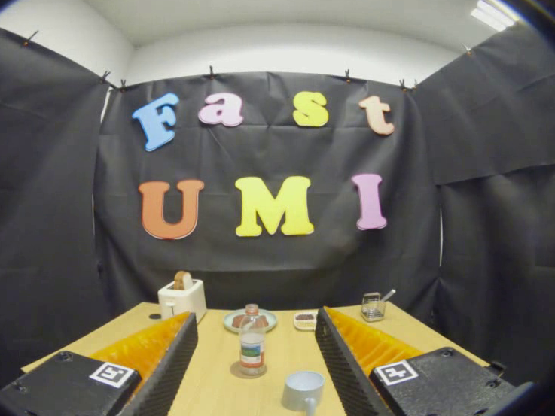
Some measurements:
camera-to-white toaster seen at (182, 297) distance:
0.723 m
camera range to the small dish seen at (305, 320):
0.799 m
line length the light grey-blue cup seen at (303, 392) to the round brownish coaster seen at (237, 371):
0.231 m
